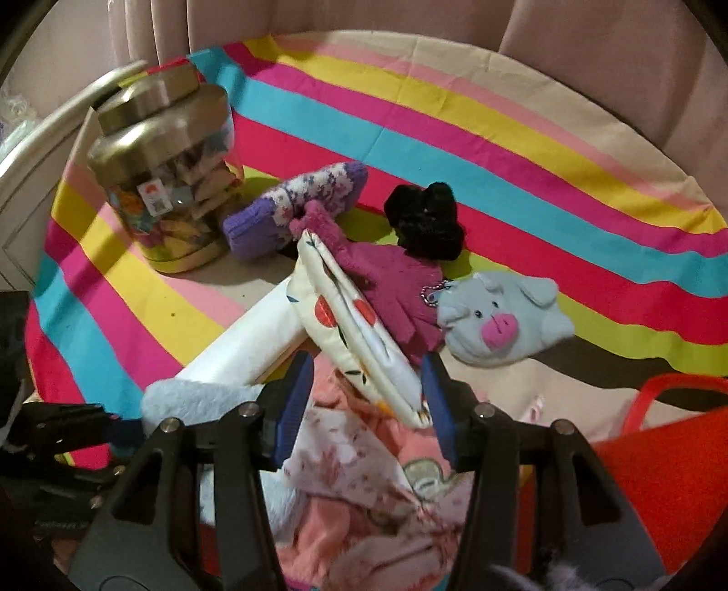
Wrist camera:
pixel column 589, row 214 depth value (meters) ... 0.27
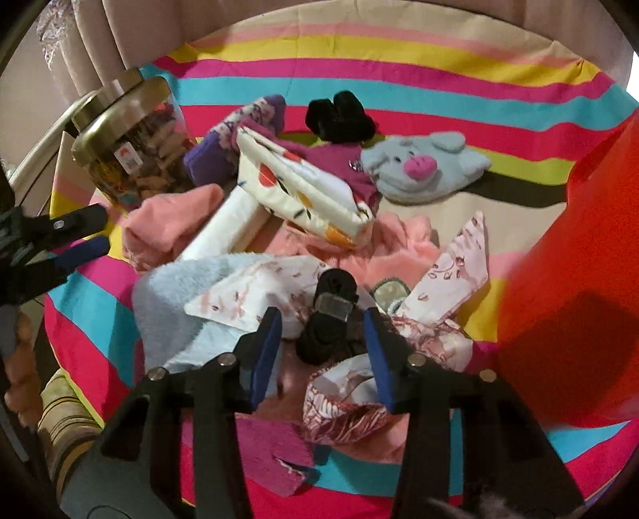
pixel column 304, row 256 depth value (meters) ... 0.15
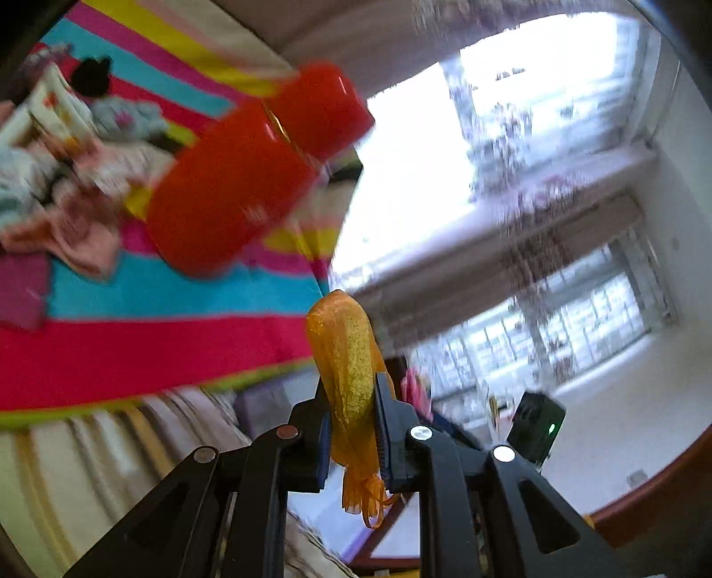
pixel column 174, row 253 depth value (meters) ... 0.21
